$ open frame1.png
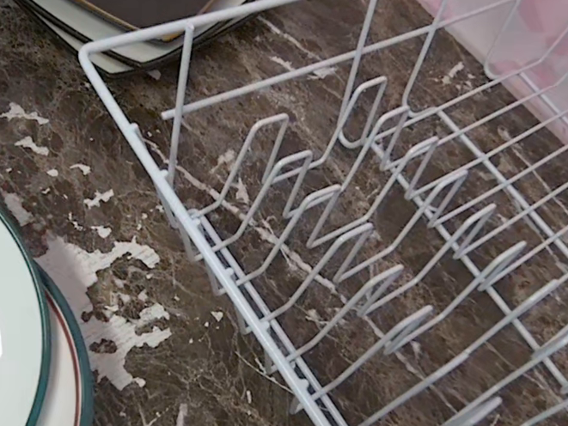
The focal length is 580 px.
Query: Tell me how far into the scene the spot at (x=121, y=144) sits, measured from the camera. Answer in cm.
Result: Approx. 39.4 cm.
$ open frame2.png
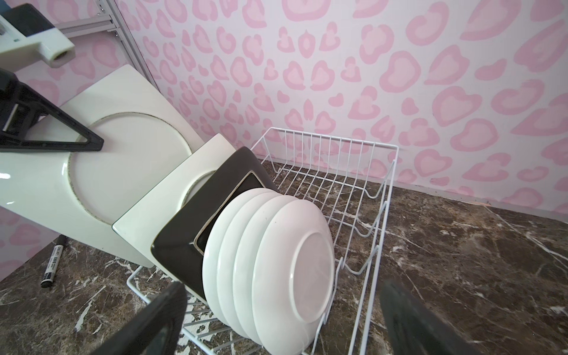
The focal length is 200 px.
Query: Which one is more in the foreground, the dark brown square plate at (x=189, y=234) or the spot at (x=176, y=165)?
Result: The dark brown square plate at (x=189, y=234).
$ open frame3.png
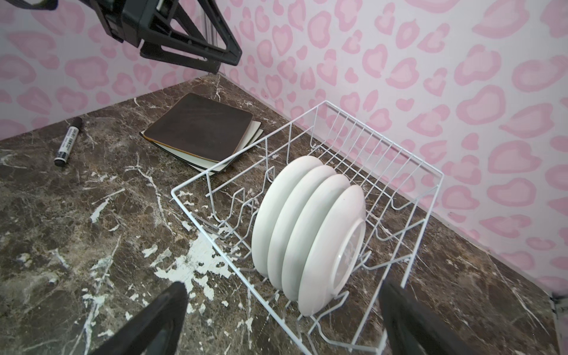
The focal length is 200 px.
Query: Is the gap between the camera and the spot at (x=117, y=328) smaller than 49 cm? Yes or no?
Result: Yes.
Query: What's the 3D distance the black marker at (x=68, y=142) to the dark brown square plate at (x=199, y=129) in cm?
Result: Approx. 27.2 cm.
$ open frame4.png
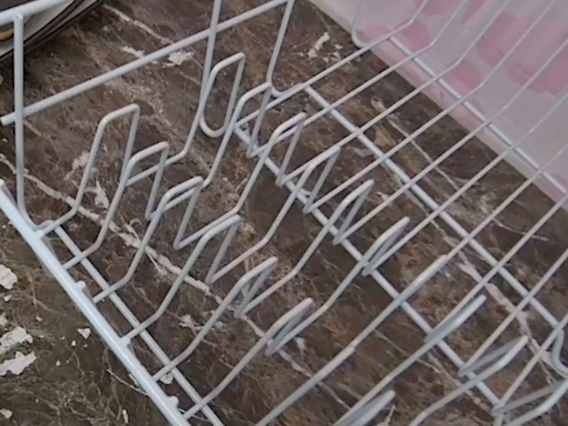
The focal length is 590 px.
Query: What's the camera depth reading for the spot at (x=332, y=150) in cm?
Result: Approx. 43.5 cm.
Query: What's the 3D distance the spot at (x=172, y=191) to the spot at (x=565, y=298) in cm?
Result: Approx. 29.4 cm.
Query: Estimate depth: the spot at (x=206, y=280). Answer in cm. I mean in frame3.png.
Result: Approx. 33.6 cm.
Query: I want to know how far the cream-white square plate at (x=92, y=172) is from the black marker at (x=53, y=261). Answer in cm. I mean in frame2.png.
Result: Approx. 42.2 cm.
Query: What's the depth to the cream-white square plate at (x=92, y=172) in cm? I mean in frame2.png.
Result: Approx. 24.9 cm.
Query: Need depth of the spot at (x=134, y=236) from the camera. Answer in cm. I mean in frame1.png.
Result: Approx. 35.7 cm.
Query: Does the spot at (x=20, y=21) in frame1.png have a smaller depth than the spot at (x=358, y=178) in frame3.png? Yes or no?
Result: Yes.
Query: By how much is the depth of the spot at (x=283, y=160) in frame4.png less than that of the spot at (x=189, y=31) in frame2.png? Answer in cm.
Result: 10.2 cm.
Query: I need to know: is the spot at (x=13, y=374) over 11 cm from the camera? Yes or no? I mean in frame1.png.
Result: Yes.
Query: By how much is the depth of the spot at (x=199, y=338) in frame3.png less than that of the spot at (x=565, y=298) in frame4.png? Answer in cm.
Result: 19.2 cm.
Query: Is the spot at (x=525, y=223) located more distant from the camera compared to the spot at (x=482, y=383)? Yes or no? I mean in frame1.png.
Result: Yes.
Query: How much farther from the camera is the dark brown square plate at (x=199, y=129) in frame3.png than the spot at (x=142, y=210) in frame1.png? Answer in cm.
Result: 12.5 cm.
